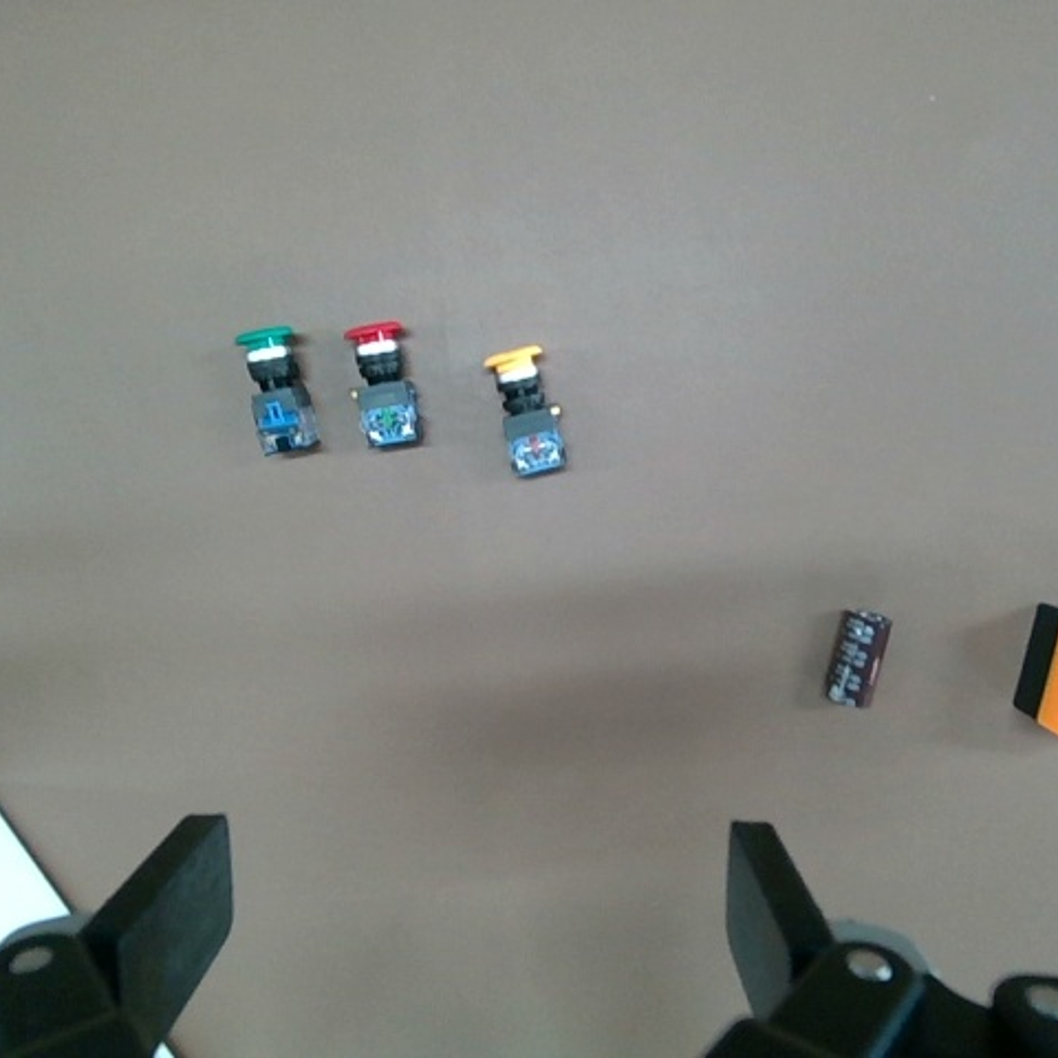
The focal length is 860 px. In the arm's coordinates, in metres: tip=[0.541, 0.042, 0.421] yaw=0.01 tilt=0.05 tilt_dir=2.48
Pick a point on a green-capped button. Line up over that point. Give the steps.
Green-capped button: at (276, 395)
Going straight down, the gripper lands at: (545, 566)
Offset right in the image ≈ -0.171 m
Offset up in the image ≈ 0.116 m
Image right, in the arm's axes = (cos(yaw), sin(yaw)) = (cos(0.01), sin(0.01)) = (1.000, 0.010)
Image up, in the arm's axes = (-sin(yaw), cos(yaw)) = (-0.010, 1.000)
Move = offset right * image right + offset up * image up = -0.171 * (1.000, 0.010) + 0.116 * (-0.010, 1.000) = (-0.172, 0.114) m
New position = tip + move = (0.541, 0.042) + (-0.172, 0.114) = (0.369, 0.156) m
Length of the move = sqrt((-0.172)^2 + 0.114^2) = 0.206 m
Lined up before the move (within 0.02 m)? 0.206 >= 0.02, so no
